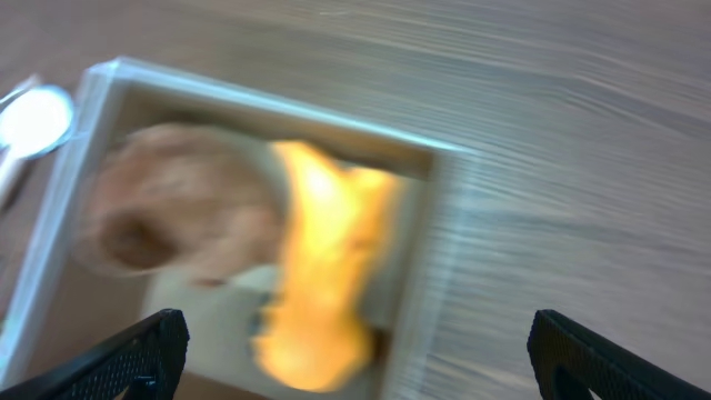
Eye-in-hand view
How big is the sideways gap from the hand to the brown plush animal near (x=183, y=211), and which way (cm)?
8.4cm to the left, more or less.

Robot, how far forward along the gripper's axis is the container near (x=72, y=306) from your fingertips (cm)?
About 8.9cm along the axis.

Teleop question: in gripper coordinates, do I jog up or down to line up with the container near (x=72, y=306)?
In the tool frame, the vertical direction toward the container near (x=72, y=306) is down.

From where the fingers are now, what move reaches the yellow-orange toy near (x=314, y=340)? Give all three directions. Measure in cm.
About 2.1cm to the left, 8.5cm down and 7.8cm forward.

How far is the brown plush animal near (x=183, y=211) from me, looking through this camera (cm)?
I'd estimate 17.9cm.

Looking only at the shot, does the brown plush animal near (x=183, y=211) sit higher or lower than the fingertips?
In the shot, the brown plush animal near (x=183, y=211) appears higher than the fingertips.

